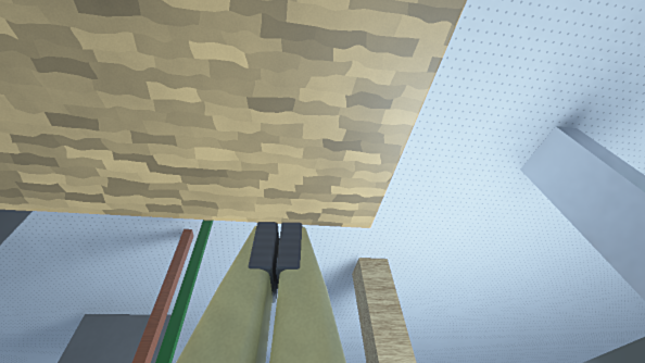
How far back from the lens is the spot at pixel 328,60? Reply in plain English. The estimated depth of the spot at pixel 328,60 from the camera is 0.170 meters.
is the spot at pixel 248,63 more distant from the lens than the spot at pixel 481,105 No.
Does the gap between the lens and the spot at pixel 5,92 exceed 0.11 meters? Yes.
